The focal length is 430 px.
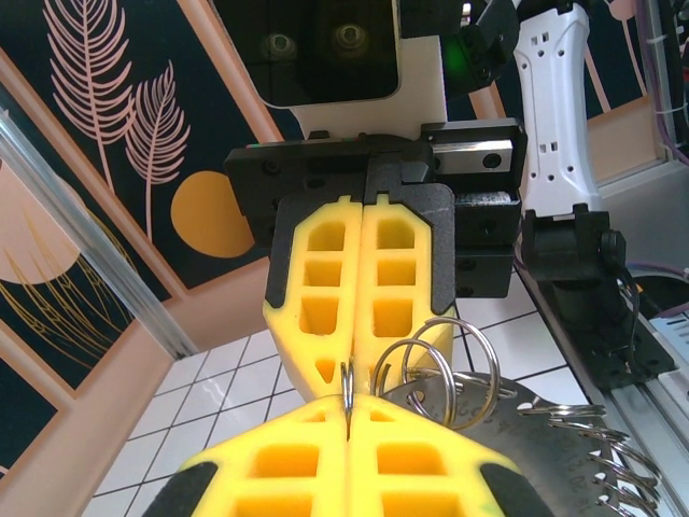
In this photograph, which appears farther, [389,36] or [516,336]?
[516,336]

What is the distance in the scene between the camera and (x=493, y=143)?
0.472 feet

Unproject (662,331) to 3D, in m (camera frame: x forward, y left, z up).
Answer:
(0.434, -0.330, -0.072)

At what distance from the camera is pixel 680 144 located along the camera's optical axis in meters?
0.65

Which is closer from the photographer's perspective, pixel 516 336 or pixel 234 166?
pixel 234 166

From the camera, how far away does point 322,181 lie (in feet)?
0.47

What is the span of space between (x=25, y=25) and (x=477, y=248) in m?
0.85

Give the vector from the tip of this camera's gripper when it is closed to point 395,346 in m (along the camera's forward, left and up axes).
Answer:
(0.008, -0.011, 0.014)

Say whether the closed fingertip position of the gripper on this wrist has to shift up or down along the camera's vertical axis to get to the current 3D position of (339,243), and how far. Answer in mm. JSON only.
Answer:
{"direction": "up", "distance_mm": 39}

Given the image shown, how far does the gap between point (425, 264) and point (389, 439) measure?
53 mm

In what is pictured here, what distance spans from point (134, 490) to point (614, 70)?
94.8cm

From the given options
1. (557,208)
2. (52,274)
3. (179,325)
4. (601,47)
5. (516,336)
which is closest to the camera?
(557,208)

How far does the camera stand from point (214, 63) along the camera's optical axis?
68.6cm

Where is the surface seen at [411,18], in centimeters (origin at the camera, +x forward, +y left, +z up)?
(10.5, -1.7, 6.0)

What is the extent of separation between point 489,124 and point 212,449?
5.12 inches

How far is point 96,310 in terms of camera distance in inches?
32.31

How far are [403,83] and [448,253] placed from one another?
0.05 m

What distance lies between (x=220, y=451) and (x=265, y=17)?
0.10 m

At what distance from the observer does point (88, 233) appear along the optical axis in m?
0.84

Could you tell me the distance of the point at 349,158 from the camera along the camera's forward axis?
139 millimetres

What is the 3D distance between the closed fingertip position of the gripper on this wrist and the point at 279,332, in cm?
2.9

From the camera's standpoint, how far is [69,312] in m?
0.77

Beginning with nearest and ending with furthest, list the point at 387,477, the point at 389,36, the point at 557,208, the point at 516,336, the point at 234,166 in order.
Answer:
the point at 387,477 → the point at 389,36 → the point at 234,166 → the point at 557,208 → the point at 516,336

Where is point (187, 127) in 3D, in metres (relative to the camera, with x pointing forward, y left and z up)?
(0.741, 0.270, 0.233)

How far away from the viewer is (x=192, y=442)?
0.64 meters

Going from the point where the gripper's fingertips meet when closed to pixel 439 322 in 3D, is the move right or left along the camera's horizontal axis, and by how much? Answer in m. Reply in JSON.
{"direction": "right", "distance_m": 0.022}

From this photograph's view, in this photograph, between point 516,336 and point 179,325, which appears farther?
point 179,325
